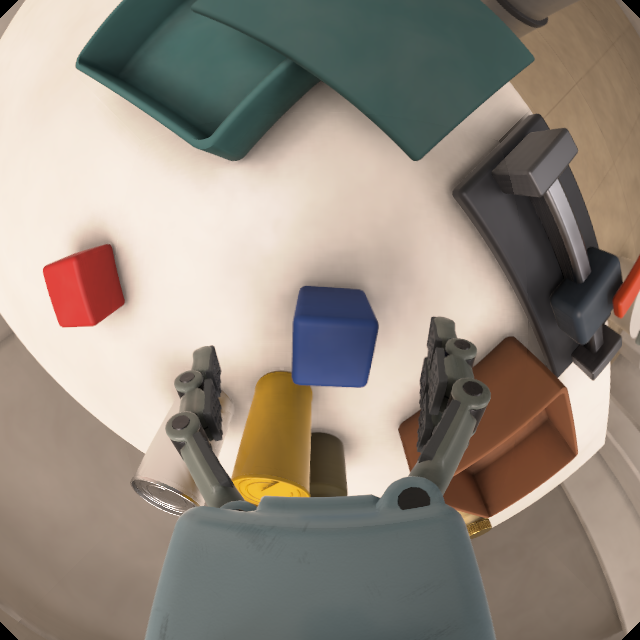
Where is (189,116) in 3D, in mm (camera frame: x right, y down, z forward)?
(-94, -146, 134)

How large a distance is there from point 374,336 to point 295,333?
0.045 m

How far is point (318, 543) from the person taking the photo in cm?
3.8

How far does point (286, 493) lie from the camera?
146 millimetres

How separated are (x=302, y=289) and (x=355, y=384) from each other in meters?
0.075

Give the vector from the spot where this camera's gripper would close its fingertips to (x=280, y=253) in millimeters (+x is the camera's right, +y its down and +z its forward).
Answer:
(-29, -69, 43)

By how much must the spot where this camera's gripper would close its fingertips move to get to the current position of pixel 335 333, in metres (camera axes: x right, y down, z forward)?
(0.008, -0.013, 0.004)

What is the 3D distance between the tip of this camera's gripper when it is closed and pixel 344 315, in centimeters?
2.7

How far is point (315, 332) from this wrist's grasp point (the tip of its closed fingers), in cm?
1.4

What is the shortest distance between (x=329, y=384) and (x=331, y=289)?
0.223 feet

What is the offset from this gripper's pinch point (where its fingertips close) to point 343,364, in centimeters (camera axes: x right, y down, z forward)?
(1.4, 0.7, 1.3)

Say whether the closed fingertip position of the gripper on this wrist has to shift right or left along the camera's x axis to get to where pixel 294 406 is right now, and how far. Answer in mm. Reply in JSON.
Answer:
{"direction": "left", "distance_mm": 20}

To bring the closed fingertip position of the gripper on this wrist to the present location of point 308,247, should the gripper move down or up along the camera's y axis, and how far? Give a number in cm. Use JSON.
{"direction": "up", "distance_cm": 7.2}

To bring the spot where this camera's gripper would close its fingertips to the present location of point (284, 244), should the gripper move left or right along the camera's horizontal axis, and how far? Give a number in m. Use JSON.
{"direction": "left", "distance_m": 0.026}

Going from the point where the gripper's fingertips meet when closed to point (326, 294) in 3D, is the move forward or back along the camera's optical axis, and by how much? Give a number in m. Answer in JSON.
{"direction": "forward", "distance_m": 0.035}

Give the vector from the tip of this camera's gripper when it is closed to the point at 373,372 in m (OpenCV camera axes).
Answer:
(0.048, 0.028, 0.090)

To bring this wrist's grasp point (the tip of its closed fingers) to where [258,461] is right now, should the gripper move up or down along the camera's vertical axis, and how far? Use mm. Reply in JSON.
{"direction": "down", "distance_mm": 68}

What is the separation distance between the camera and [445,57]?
74mm

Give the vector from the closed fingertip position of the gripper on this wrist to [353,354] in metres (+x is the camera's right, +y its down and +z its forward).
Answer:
(0.019, 0.000, 0.010)

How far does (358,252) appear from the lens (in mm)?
188
